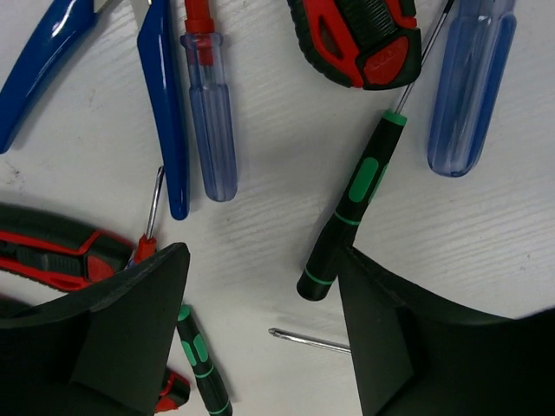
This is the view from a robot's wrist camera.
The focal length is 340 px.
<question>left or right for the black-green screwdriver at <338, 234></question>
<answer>right</answer>
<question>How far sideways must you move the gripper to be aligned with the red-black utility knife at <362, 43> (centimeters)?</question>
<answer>3.5 centimetres to the right</answer>
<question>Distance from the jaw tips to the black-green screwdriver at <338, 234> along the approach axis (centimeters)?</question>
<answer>1.1 centimetres</answer>
